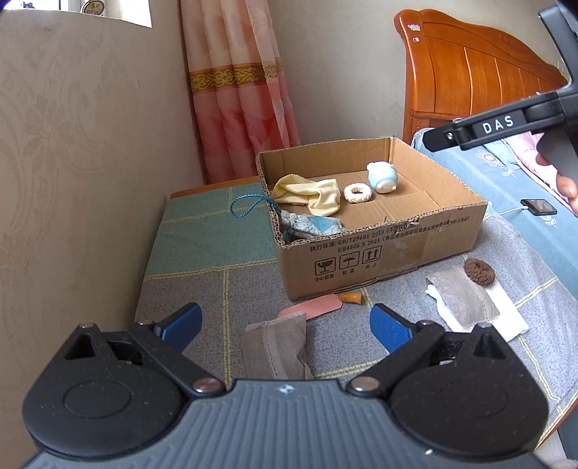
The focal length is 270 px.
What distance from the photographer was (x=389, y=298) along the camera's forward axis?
0.265 m

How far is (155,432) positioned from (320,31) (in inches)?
52.57

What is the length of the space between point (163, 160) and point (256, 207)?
0.774 ft

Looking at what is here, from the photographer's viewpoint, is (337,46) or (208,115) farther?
(337,46)

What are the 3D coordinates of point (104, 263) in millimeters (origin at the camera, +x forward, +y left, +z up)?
(254, 204, -24)

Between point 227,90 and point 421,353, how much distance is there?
837 millimetres

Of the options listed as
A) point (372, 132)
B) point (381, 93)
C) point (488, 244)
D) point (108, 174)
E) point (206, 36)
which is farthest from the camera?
point (372, 132)

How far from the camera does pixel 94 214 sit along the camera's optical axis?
9.60 inches

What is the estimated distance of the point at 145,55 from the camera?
0.371 metres

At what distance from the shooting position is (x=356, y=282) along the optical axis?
27.7cm

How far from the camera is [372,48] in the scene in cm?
98.1

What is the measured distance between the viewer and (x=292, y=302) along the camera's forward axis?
275mm

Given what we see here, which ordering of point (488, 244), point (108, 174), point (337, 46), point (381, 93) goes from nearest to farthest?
point (108, 174)
point (488, 244)
point (337, 46)
point (381, 93)

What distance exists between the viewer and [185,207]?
17.41 inches

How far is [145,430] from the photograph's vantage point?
0.131 ft

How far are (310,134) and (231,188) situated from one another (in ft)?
2.930

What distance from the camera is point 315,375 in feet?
0.697

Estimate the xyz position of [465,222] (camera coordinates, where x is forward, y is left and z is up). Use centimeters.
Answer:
(25.7, -20.5, 2.3)

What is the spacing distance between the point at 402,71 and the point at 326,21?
453 millimetres

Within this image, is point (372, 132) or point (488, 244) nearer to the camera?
point (488, 244)

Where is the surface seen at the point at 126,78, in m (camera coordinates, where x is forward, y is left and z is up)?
(0.309, 0.251, 0.258)

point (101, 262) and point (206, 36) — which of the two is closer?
point (101, 262)

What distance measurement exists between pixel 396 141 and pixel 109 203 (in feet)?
1.521
